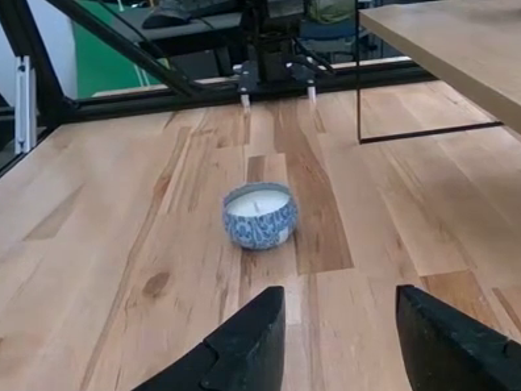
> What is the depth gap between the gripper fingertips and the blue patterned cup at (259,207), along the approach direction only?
Estimated 24.7 cm.
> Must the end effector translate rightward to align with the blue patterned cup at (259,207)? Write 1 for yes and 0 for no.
0
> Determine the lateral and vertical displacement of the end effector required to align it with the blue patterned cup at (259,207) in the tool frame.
Move the gripper 5.1 cm to the left and 5.4 cm down.
